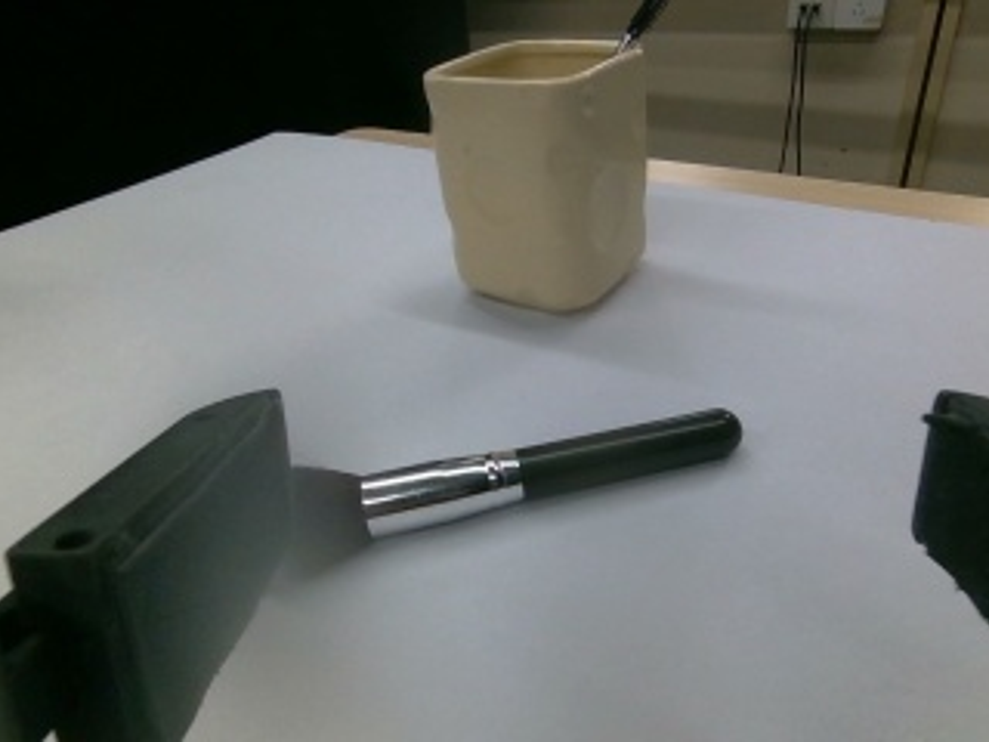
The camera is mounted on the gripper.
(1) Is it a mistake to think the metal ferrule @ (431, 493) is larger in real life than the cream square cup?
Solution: yes
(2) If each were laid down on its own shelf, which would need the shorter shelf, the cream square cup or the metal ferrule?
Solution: the metal ferrule
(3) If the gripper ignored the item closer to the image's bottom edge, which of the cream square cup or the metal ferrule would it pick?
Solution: the cream square cup
